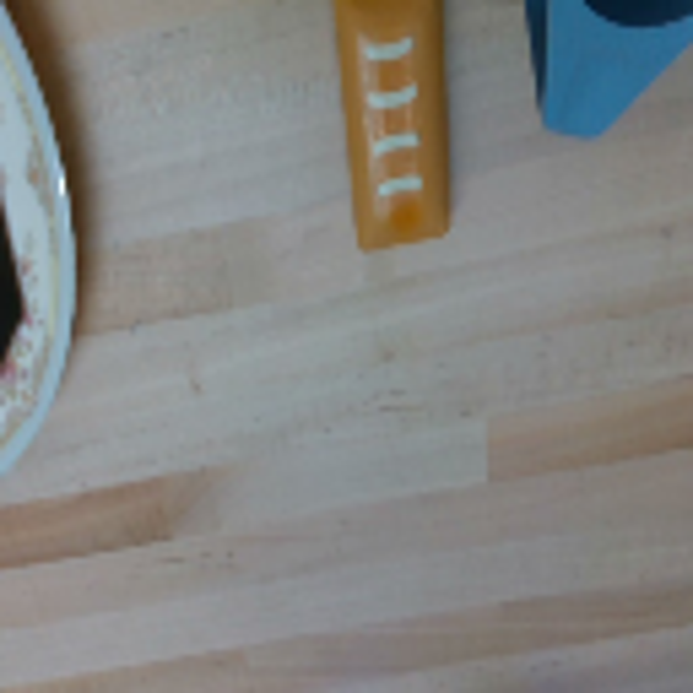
**For this image, determine the depth of the blue cup @ (609, 62). Use m. Return JSON.**
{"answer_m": 0.228}

**For this image, determine the depth of point (40, 598). Use m. Return JSON.**
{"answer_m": 0.421}

**For this image, determine the depth of point (208, 154). Use m. Return JSON.**
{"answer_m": 0.325}

**For this image, determine the depth of point (387, 322). Use m. Return JSON.**
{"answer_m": 0.359}

**For this image, determine the depth of point (630, 360). Use m. Return JSON.**
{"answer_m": 0.369}

